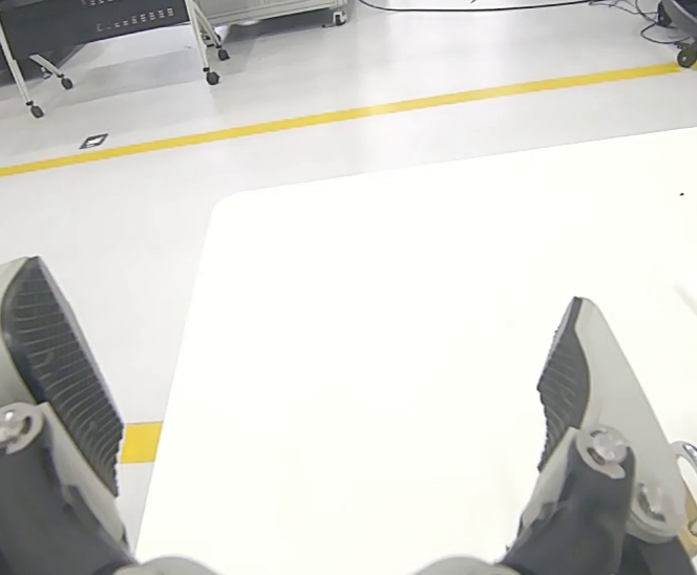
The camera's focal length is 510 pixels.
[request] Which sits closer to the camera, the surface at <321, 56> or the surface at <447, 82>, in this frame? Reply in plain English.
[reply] Looks like the surface at <447, 82>.
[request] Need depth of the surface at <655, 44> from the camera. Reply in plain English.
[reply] 2.14 metres from the camera.
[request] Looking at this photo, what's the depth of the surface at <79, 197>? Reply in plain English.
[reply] The surface at <79, 197> sits about 1.96 metres away.
